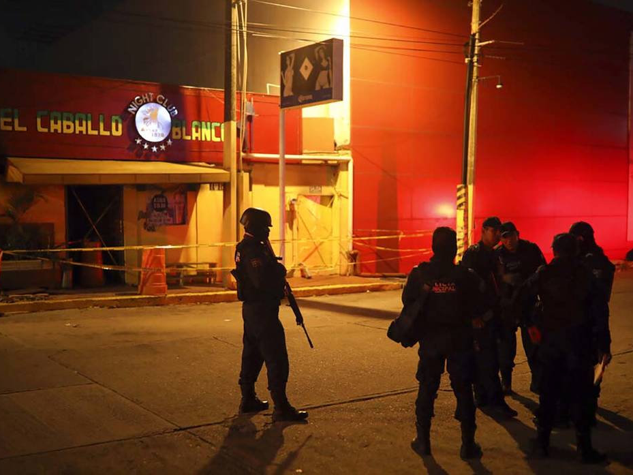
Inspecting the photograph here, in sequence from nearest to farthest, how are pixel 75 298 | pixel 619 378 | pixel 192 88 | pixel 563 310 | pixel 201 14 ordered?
pixel 563 310
pixel 619 378
pixel 75 298
pixel 192 88
pixel 201 14

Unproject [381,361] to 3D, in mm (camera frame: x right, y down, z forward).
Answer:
(796, 1525, 9253)

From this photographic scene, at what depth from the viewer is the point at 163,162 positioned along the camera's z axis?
56.6 ft

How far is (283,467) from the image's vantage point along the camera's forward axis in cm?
551

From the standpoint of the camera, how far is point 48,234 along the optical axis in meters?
15.8

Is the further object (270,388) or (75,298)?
(75,298)

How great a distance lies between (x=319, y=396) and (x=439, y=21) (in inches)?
652

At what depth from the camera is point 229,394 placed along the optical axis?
7.52 meters

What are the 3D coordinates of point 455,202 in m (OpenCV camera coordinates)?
(4.08, -1.04, 22.11)

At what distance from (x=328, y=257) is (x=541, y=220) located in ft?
28.4

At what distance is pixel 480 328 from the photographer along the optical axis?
6.11 metres

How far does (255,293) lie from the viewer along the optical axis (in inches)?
256

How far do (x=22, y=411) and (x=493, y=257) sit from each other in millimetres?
4644

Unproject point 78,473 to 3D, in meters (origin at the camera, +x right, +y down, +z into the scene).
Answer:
(-1.68, 1.67, 5.30)

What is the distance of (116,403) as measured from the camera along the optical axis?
7141 millimetres

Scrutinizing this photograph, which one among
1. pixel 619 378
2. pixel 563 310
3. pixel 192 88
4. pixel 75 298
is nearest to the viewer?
pixel 563 310

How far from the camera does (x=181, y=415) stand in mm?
6771

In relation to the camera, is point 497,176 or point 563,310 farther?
point 497,176

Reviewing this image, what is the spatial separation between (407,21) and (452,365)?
1693 centimetres

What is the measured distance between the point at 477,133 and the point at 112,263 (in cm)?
1183

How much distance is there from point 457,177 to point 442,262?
1695cm

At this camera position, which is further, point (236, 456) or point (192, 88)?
point (192, 88)

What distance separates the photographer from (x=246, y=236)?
6622 millimetres
